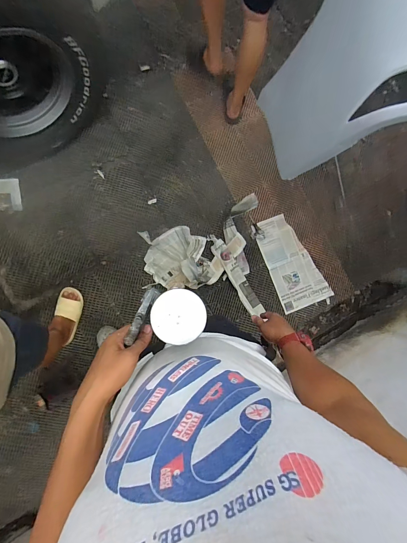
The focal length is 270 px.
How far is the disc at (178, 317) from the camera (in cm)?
38.1
